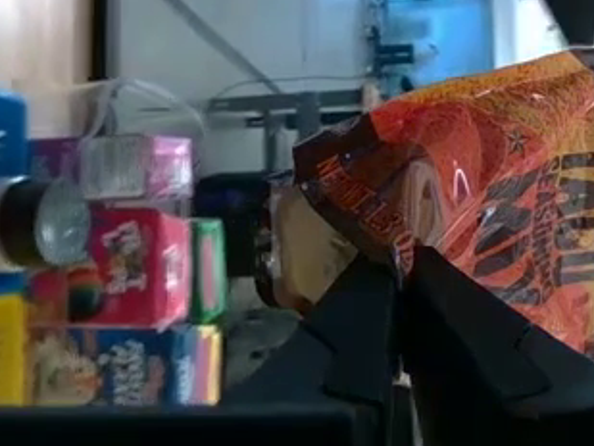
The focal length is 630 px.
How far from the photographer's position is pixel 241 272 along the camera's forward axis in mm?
2913

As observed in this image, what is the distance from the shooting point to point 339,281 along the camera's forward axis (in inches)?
3.56

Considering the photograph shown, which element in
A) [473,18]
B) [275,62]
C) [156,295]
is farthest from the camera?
[275,62]

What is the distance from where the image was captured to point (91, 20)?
21.81 inches

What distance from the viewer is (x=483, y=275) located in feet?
0.393

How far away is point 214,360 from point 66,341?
0.103m

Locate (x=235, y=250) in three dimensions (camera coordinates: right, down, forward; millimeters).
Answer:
(-272, 120, 2920)

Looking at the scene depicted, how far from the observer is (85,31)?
0.545 metres

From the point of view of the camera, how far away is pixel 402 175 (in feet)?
0.348

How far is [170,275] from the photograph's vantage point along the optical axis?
405 millimetres

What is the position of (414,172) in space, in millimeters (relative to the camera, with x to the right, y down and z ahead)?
(20, -9, 107)

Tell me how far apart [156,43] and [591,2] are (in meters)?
2.613

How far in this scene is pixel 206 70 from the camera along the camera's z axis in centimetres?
316.1

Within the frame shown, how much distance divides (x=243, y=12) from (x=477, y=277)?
149.58 inches

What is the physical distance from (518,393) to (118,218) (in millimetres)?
373

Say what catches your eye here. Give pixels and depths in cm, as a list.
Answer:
- packet (546, 197): 12.5 cm
- dark jar (29, 222): 30.3 cm

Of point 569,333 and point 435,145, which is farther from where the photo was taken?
point 569,333

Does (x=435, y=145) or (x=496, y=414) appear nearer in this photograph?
(x=496, y=414)
